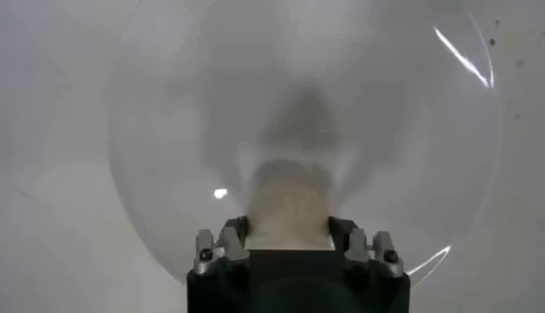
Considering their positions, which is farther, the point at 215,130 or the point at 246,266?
the point at 215,130

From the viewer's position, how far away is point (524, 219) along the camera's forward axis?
0.26 m

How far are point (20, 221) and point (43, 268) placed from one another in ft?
0.15

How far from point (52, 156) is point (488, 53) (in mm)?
393

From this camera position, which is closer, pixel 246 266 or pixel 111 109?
pixel 246 266

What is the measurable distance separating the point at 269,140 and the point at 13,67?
226 mm

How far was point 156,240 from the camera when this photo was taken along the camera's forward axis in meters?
0.23

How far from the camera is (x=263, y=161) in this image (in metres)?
0.24

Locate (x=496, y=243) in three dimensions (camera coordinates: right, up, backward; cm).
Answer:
(20.4, -7.9, -25.4)

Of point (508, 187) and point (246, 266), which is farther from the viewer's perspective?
point (508, 187)

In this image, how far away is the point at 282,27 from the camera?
23.0 cm

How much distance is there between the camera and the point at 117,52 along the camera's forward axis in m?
0.24

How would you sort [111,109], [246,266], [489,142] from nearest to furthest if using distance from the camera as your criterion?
1. [246,266]
2. [111,109]
3. [489,142]

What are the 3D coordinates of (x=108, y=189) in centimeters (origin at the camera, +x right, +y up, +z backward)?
(-14.7, -2.8, -24.4)

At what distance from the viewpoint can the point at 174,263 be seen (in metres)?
0.24

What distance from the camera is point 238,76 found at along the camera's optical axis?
234 mm

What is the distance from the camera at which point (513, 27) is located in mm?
242

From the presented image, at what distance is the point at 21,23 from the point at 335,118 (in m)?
0.28

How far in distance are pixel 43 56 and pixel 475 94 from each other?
37.2 cm

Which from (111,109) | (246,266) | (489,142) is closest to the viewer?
(246,266)

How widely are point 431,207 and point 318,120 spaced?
128 mm

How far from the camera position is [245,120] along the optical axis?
238mm

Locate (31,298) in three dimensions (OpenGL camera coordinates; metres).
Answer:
(-0.219, -0.127, -0.249)
